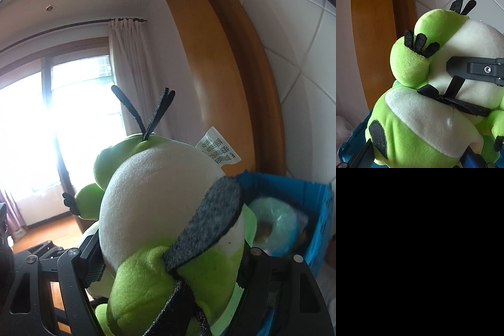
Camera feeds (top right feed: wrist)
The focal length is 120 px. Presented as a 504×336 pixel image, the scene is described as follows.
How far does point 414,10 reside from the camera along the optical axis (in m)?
0.692

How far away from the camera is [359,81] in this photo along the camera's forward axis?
3.327ft

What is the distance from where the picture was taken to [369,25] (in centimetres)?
68.8

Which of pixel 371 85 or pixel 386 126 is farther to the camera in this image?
pixel 371 85

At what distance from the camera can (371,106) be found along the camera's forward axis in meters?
0.863

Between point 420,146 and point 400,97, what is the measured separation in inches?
1.97

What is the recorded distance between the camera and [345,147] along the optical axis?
0.793 ft

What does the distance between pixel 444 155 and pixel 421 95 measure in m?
0.061

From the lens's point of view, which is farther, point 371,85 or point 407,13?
point 371,85

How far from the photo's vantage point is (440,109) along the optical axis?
11.0 centimetres

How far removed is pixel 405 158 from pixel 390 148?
1.5 centimetres

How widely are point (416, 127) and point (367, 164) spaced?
0.052 m

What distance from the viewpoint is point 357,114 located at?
1117 millimetres

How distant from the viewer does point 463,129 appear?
104 mm

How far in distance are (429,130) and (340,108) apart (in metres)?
1.369

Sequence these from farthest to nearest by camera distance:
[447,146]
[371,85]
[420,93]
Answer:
[371,85], [420,93], [447,146]

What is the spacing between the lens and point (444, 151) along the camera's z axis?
0.288 feet

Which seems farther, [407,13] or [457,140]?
[407,13]

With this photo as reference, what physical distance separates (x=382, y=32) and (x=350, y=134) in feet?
2.901

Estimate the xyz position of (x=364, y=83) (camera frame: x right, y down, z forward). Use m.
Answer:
(-0.393, -0.019, 0.814)

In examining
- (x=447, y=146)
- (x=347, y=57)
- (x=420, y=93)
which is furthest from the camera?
(x=347, y=57)

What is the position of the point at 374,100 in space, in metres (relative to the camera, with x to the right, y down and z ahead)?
(-0.327, 0.113, 0.844)

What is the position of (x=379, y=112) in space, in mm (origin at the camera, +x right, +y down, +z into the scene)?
(-37, 26, 108)
